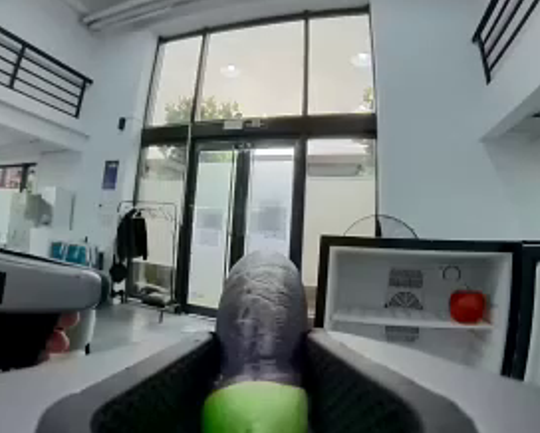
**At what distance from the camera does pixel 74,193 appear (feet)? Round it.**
Roughly 14 feet

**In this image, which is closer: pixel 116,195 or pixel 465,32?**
Pixel 465,32

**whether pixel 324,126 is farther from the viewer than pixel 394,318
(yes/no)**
Yes

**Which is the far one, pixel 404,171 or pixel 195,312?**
Pixel 195,312

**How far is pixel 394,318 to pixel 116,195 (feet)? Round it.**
Roughly 14 feet

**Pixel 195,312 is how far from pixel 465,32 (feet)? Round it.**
Roughly 17 feet

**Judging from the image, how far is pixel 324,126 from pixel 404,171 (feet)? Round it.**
Roughly 4 feet

